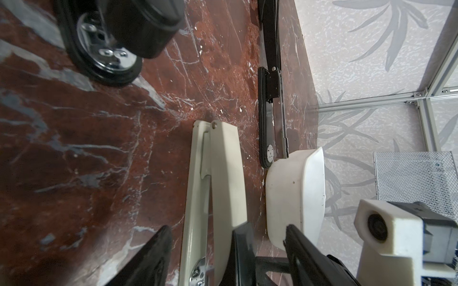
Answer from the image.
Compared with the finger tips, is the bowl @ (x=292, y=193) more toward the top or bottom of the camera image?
top

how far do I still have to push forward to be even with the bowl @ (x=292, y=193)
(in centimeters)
around 11.9 centimeters

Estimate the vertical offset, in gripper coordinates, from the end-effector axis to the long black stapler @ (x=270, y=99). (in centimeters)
2.7 centimeters up

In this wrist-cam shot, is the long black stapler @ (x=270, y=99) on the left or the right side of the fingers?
right

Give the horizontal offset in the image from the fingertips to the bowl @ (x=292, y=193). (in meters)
0.098 meters to the right

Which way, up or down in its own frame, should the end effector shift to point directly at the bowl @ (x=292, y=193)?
down

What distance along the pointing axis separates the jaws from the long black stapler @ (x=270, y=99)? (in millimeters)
around 209 millimeters

